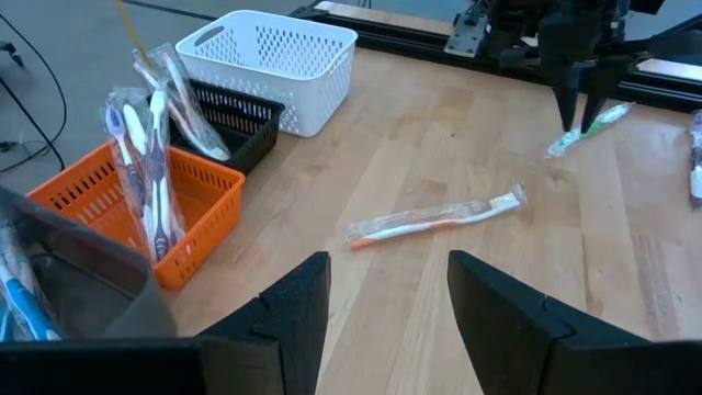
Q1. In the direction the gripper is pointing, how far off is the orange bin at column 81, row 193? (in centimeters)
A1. 21.6 centimeters

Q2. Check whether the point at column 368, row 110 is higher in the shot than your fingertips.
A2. yes

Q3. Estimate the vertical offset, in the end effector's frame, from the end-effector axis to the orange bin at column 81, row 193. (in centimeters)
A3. 5.1 centimeters down

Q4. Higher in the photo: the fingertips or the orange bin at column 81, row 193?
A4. the orange bin at column 81, row 193

